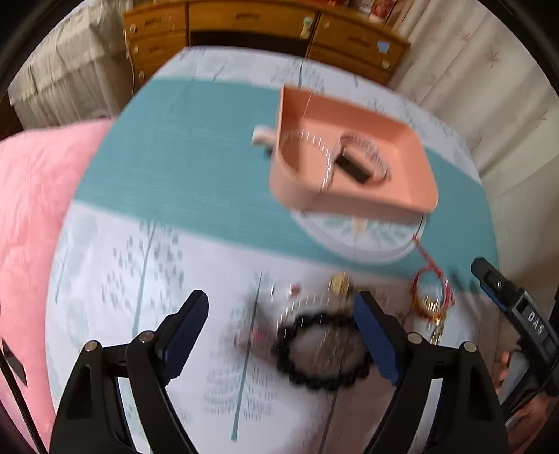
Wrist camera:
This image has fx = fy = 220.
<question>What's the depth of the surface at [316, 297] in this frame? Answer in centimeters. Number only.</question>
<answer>17.8</answer>
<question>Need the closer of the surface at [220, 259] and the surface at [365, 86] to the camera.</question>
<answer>surface at [220, 259]</answer>
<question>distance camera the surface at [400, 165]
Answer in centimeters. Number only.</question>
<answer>24.5</answer>
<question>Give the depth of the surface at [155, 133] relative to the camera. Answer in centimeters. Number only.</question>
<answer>20.4</answer>
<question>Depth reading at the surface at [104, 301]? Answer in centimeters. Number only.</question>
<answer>14.4</answer>
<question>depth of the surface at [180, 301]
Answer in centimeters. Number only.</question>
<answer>16.0</answer>
